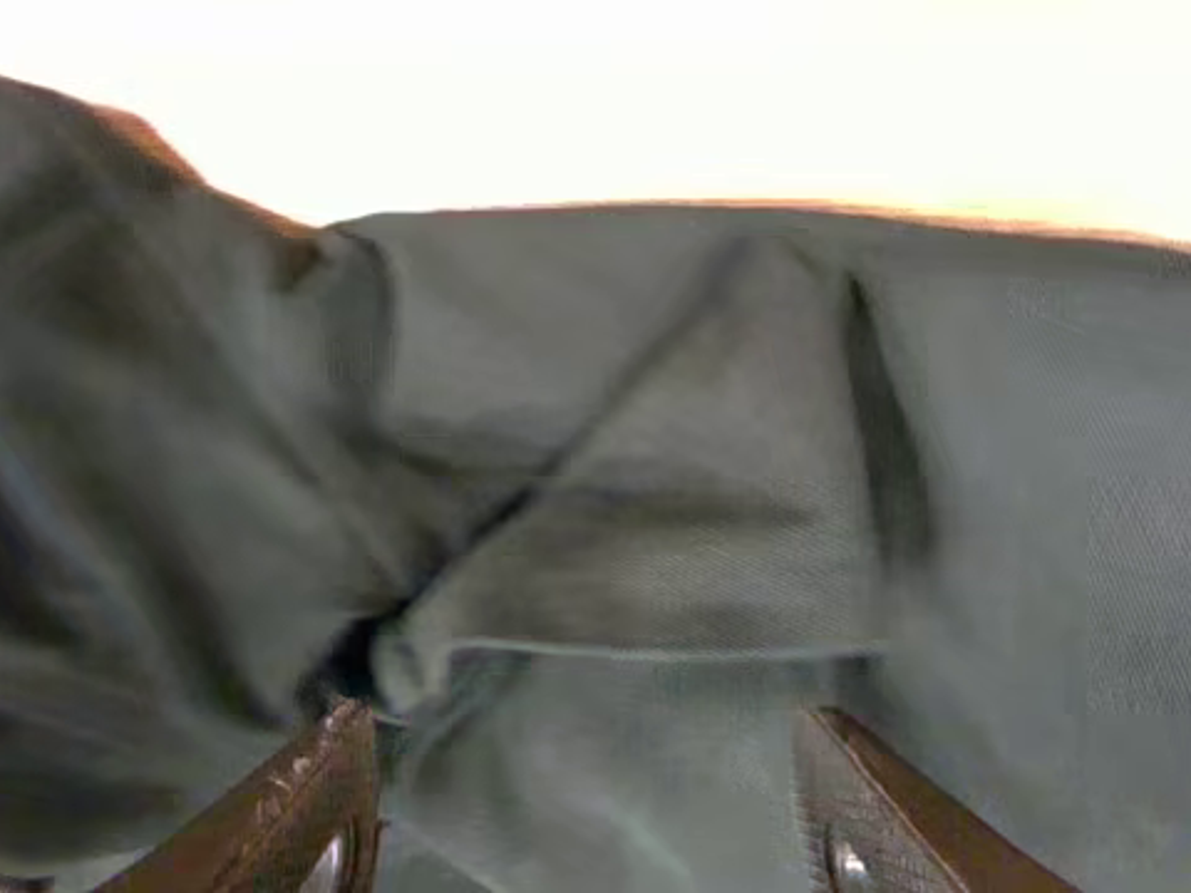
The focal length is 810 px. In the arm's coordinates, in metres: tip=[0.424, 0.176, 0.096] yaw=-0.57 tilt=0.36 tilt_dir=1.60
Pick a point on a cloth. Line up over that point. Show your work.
Cloth: at (596, 479)
Going straight down, the gripper lands at: (673, 577)
Offset right in the image: about -0.018 m
Offset up in the image: about 0.017 m
Image right, in the arm's axes = (cos(yaw), sin(yaw)) = (cos(-0.57), sin(-0.57)) = (0.842, -0.540)
Image up, in the arm's axes = (-sin(yaw), cos(yaw)) = (0.540, 0.842)
Move = offset right * image right + offset up * image up = -0.018 * (0.842, -0.540) + 0.017 * (0.540, 0.842) = (-0.006, 0.024) m
New position = tip + move = (0.424, 0.176) + (-0.006, 0.024) = (0.418, 0.200) m
Distance to move = sqrt((-0.006)^2 + 0.024^2) = 0.025 m
Lined up to begin with (within 0.02 m)? 0.025 >= 0.02, so no
